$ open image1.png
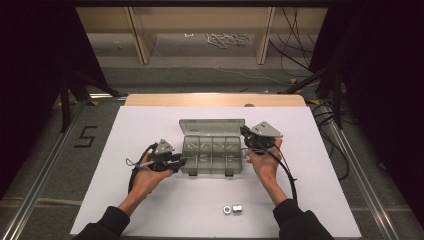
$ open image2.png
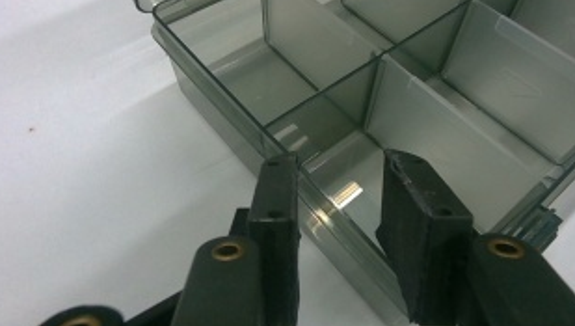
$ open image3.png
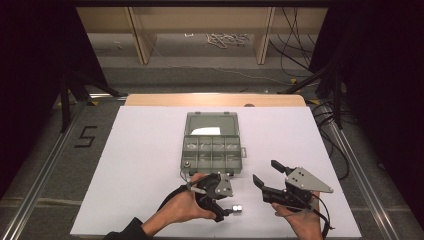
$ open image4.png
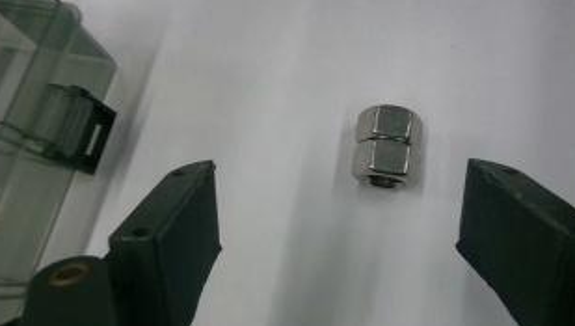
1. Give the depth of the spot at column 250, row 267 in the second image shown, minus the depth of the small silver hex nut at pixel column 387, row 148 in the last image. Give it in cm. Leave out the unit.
-7.0
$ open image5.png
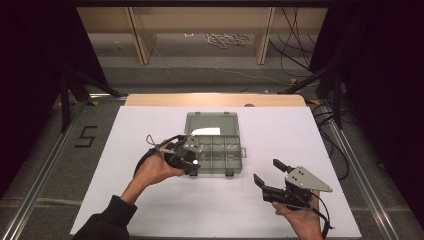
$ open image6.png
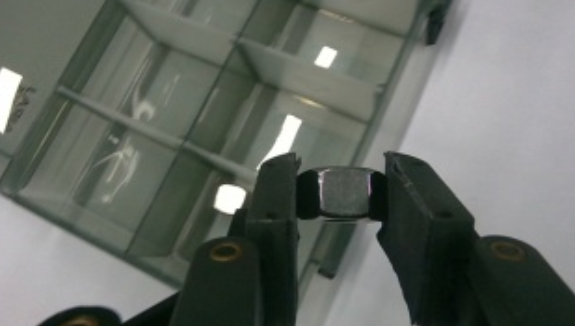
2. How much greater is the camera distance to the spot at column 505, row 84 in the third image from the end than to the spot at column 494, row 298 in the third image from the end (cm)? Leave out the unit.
2.3
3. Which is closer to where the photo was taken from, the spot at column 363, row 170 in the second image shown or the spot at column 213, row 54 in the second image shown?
spot at column 363, row 170 in the second image shown
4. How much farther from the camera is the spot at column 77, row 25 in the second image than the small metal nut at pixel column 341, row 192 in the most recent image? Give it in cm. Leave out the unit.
11.2
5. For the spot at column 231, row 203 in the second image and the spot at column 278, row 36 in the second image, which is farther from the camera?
spot at column 278, row 36 in the second image
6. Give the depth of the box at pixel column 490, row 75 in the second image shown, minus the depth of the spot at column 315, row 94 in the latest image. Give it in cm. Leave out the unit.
-3.1
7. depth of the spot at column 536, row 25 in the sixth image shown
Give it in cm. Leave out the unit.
18.7
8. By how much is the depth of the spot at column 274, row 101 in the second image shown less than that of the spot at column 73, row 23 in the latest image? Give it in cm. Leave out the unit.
6.2
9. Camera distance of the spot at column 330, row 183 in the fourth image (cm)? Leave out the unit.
15.3
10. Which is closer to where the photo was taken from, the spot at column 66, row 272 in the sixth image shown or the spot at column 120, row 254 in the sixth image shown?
spot at column 120, row 254 in the sixth image shown
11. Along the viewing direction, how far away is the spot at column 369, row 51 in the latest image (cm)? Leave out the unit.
19.8
